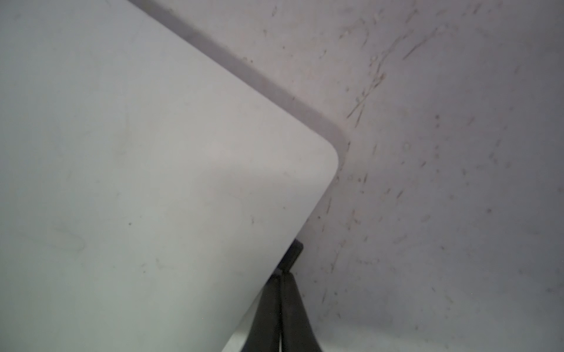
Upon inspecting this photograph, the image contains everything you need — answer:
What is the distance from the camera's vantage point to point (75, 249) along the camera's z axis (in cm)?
9.0

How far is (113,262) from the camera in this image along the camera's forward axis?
8.9 centimetres

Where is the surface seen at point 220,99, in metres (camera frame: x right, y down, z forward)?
(-0.025, -0.029, 0.086)

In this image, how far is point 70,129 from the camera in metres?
0.087

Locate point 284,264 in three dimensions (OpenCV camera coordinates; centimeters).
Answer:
(0.3, 4.2, 9.5)

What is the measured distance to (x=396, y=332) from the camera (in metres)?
0.095

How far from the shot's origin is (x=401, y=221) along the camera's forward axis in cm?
9.3

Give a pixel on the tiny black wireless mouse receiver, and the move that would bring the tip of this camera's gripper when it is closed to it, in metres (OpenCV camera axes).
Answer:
(294,253), offset (0.007, -0.014, -0.001)

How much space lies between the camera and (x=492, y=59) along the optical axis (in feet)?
0.293

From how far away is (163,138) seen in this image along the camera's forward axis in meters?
0.085

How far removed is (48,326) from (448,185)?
197 mm

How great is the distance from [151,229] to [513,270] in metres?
0.166

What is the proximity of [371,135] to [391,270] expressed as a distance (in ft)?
0.199

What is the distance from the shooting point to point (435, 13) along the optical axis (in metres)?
0.090

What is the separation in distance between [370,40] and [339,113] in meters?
0.034
